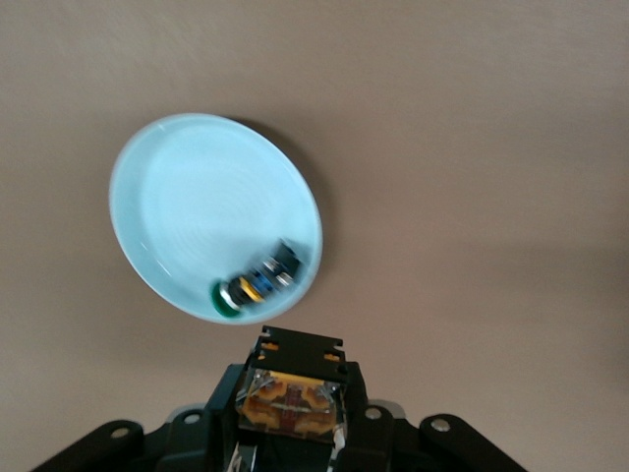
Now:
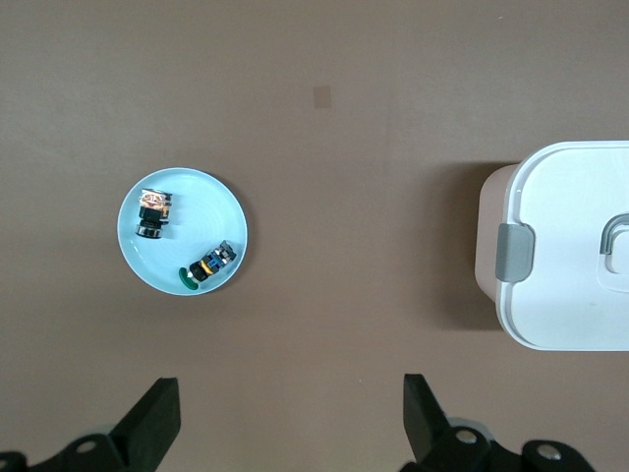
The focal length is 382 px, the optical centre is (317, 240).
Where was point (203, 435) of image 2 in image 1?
out of view
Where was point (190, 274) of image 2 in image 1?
[225, 295]
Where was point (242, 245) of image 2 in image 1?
[310, 247]
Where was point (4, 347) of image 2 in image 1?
[13, 354]
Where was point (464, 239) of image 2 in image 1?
out of view
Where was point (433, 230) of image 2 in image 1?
out of view
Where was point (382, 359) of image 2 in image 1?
[535, 428]
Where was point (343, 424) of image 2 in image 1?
out of view
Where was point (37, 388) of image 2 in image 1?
[60, 401]
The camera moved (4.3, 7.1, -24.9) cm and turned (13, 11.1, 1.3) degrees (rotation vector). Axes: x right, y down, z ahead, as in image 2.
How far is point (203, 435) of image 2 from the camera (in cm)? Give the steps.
Match in image 1: out of view, so can't triangulate
Depth by eye ≈ 61.5 cm
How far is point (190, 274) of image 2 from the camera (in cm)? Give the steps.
Match in image 1: (225, 295)
Lens distortion: small
With the camera's turn undone = (225, 295) rotated by (-13, -11.1, -1.3) degrees = (135, 399)
Parallax in y = 399 - 274 = 125 px
Pixels from centre = 399 - 240 = 159 px
Depth = (focal length · move down - pixels from centre · move ahead) / parallax = (382 · 7.1 - 159 · (-24.9)) / 125 = (2712.2 - (-3959.1)) / 125 = 6671.3 / 125 = 53.4 cm
